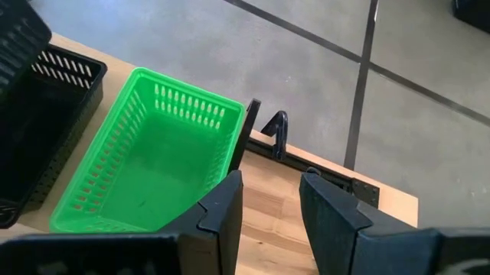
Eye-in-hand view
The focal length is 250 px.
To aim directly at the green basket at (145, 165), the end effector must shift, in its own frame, down.
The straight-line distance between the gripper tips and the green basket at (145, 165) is 19.2 centimeters.
